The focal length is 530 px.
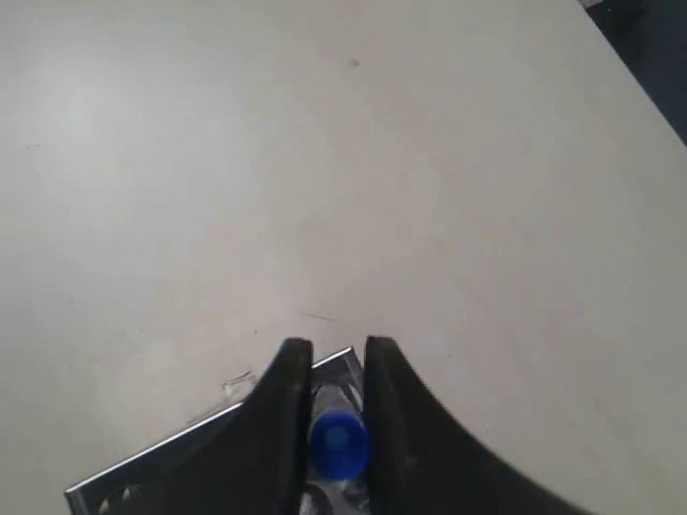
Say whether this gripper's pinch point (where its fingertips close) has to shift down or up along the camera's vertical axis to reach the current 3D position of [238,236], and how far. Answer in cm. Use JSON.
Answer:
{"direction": "up", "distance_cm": 3.0}

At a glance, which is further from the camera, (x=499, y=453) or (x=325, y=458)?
(x=499, y=453)

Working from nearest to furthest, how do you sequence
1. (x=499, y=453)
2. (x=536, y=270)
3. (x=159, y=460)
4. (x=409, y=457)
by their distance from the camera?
(x=409, y=457), (x=159, y=460), (x=499, y=453), (x=536, y=270)

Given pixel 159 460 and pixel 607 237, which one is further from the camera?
pixel 607 237

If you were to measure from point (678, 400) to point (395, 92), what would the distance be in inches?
9.85

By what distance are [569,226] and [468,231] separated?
0.218 feet

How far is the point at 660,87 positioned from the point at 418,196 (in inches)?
19.53

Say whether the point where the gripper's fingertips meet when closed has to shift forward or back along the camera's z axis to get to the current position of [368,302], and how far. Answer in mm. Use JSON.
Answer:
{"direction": "forward", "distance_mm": 179}

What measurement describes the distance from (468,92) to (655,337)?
0.191m

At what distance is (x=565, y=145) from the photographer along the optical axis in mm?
355

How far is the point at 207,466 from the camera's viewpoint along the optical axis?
0.225 ft

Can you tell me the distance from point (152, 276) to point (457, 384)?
0.176m

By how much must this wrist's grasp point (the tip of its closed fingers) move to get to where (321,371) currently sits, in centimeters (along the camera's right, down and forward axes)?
(-0.7, 2.0, 7.7)

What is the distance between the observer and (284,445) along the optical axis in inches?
2.94

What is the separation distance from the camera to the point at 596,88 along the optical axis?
0.375m

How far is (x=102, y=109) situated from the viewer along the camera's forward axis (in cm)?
31.4

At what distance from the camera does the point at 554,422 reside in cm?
29.2

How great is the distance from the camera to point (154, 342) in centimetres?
27.5

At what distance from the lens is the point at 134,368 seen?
0.883 feet

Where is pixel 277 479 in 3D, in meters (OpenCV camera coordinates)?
(-0.008, 0.030, 0.066)

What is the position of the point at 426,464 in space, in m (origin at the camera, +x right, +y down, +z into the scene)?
(0.011, 0.031, 0.071)

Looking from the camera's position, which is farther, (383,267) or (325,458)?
(383,267)

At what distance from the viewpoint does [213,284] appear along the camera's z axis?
11.39 inches

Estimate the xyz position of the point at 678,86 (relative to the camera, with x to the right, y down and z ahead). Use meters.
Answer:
(0.399, -0.175, 0.633)

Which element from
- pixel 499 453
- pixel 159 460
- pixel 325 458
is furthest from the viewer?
pixel 499 453

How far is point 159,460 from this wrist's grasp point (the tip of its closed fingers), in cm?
9.8

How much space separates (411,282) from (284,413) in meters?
0.229
